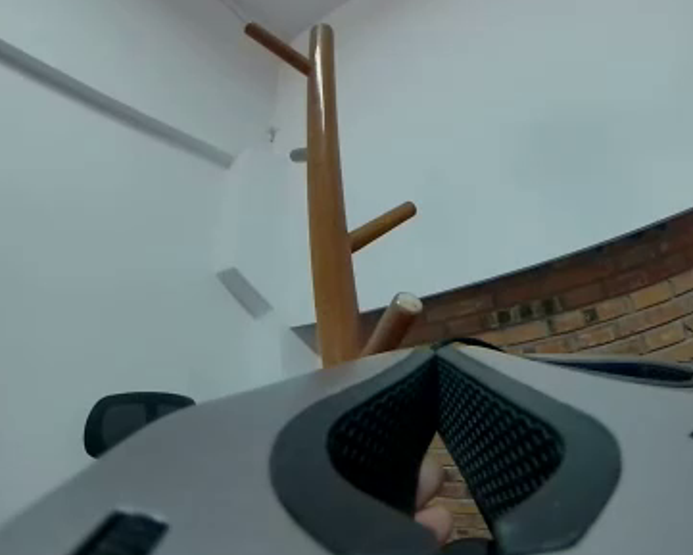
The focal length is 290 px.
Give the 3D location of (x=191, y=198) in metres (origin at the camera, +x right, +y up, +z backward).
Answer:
(-0.573, 0.259, -1.020)

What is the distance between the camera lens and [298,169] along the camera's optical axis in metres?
1.169

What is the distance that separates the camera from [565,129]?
54.0cm

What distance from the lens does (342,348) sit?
206 mm

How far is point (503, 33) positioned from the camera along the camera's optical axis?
641 millimetres

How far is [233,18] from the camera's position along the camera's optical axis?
3.988ft

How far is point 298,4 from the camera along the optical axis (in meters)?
1.281

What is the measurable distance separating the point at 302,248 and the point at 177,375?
0.572m

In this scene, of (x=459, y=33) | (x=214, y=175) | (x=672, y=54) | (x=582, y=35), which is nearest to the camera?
(x=672, y=54)

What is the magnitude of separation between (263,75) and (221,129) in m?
0.500

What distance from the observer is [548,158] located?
573 mm

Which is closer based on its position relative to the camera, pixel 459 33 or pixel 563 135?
pixel 563 135

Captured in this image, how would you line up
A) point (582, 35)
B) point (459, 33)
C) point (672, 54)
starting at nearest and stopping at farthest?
point (672, 54), point (582, 35), point (459, 33)

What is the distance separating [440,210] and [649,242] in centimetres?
58.9

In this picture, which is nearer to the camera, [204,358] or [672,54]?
[672,54]

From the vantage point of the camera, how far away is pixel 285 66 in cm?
143.8

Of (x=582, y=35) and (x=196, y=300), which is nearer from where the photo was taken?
(x=582, y=35)

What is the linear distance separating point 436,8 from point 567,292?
3.934 feet

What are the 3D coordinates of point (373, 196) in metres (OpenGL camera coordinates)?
(0.082, 0.260, -0.922)

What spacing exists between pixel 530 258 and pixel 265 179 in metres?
1.066

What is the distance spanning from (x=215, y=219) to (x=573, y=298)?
1.201 m

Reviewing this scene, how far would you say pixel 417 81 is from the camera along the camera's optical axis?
85.2 cm

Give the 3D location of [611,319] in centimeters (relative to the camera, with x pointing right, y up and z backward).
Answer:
(65.0, -14.7, -55.3)
